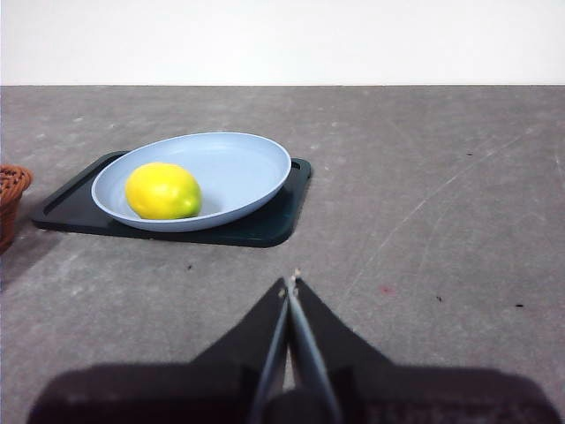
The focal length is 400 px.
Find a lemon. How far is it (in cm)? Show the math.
Position in the image: (161, 190)
Edge pixels: (125, 190), (200, 190)
Apparent size = 200 - 125 = 75 px
Physical size ≈ 6.5 cm
Depth = focal length · physical size / apparent size = 400 · 6.5 / 75 = 34.7 cm
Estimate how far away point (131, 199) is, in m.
0.35
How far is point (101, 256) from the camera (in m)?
0.35
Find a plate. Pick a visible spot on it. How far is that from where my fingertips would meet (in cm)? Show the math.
Where the fingertips would meet: at (292, 306), depth ≈ 12.3 cm
Plate: at (240, 170), depth ≈ 45.3 cm
Forward = object depth - fingertip depth = 45.3 - 12.3 = 33.0 cm
Right of the fingertips ≈ -5.7 cm
Down from the fingertips ≈ -7.6 cm
Straight-line distance = √(forward² + right² + down²) = √(33.0² + (-5.7)² + (-7.6)²) = 34.3 cm
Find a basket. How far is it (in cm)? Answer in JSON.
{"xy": [16, 178], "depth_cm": 35.1}
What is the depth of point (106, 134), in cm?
60.5
